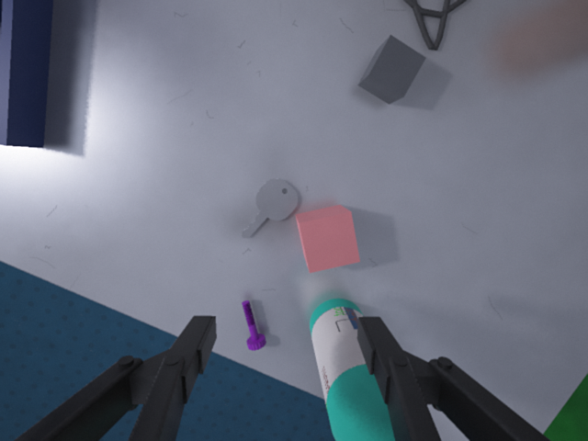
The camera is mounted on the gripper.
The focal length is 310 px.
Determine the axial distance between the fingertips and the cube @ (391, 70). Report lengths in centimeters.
8.2 centimeters from the fingertips.
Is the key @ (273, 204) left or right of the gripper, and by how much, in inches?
Roughly 0.4 inches left for the key @ (273, 204).
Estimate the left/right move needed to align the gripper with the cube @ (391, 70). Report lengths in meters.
Maybe 0.064 meters right.
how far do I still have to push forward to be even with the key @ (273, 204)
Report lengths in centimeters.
Approx. 9.7 centimeters.
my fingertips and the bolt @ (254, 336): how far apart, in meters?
0.108 meters, roughly.
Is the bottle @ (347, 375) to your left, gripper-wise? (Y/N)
N
